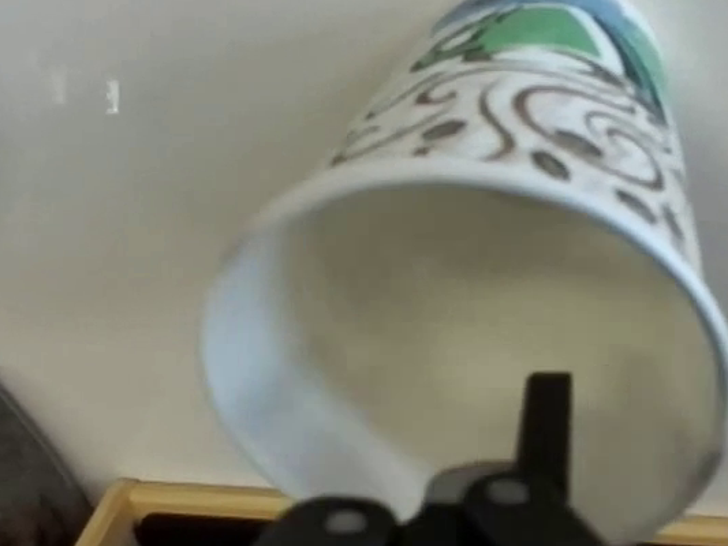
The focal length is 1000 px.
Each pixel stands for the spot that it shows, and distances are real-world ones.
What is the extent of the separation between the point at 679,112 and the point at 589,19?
0.05m

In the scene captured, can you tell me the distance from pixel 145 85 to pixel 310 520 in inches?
7.37

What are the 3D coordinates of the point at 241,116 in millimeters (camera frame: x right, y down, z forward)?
(-31, -41, 278)

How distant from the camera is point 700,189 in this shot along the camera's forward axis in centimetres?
25.3

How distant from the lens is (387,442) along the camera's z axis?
0.602 feet

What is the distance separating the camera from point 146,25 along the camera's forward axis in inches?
10.60

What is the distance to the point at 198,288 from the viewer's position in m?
0.32

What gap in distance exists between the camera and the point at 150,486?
1.255 feet

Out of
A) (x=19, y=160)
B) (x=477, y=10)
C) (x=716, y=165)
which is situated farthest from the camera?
(x=19, y=160)

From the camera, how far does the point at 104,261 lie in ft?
1.06

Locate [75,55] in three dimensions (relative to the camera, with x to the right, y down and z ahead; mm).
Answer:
(-71, -55, 281)

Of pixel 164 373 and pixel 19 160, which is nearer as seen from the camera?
pixel 19 160

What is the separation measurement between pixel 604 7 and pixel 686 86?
0.114 ft

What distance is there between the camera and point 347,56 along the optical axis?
25.9cm

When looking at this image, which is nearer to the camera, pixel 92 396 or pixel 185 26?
pixel 185 26

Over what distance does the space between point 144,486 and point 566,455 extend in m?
0.28

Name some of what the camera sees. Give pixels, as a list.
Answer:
- cup (458,294)

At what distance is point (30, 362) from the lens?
1.179 feet
